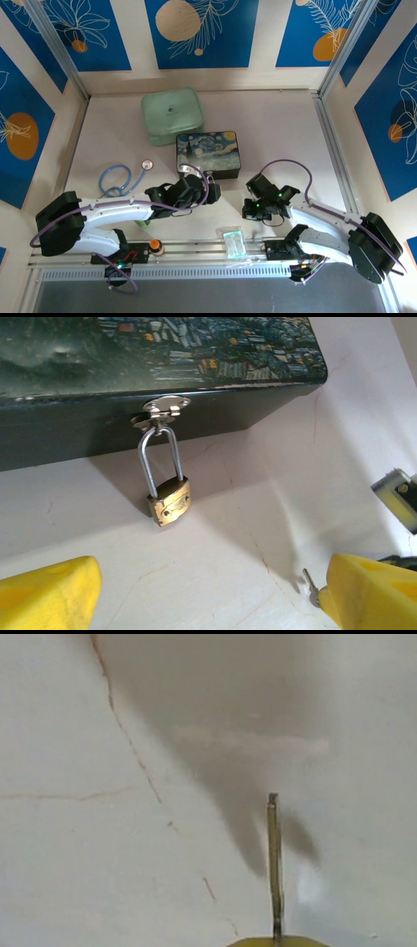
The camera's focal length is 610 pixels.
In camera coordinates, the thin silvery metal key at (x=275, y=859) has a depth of 4.0 inches.
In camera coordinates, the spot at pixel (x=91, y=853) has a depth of 4.9 inches.
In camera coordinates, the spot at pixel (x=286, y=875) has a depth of 4.0 inches.
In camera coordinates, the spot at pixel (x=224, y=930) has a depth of 4.5 inches.
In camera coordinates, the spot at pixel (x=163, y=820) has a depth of 4.4 inches.
